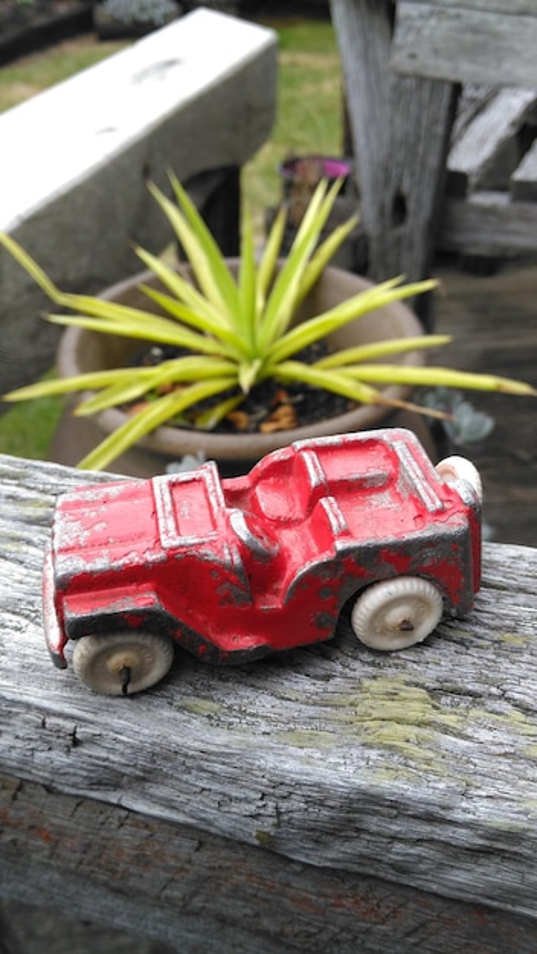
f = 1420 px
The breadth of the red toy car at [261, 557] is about 2.9 cm.
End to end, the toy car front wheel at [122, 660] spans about 1.6 cm.
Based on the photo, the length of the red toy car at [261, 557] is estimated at 7.3 cm.
